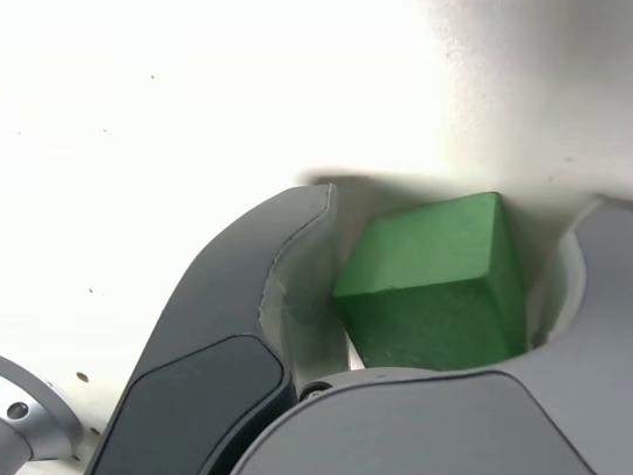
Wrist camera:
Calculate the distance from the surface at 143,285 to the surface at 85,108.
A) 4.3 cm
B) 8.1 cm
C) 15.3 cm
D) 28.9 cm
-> B
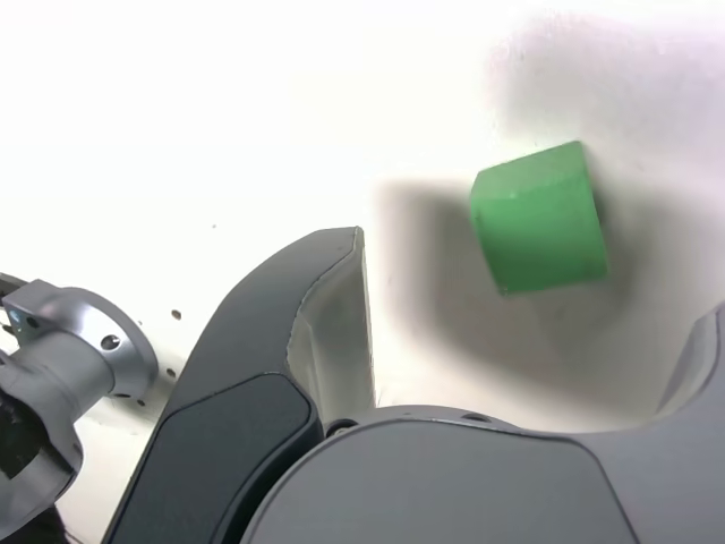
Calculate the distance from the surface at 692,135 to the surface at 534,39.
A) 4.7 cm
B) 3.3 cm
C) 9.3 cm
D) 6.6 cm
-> D
